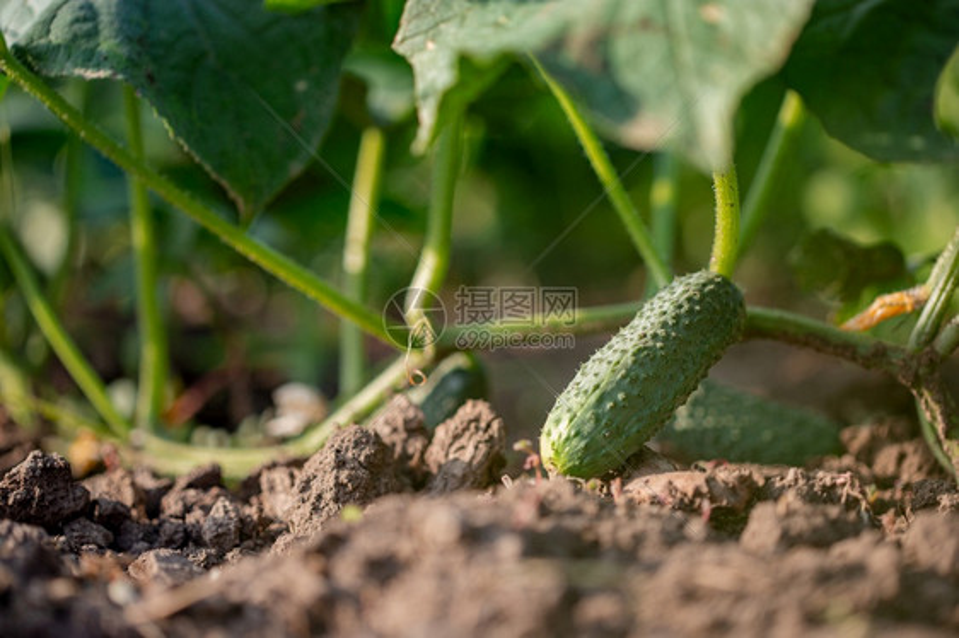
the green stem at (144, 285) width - 10 mm
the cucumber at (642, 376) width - 34 mm
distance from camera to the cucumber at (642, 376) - 538 mm
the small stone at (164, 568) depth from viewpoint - 477 mm
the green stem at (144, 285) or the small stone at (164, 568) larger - The green stem
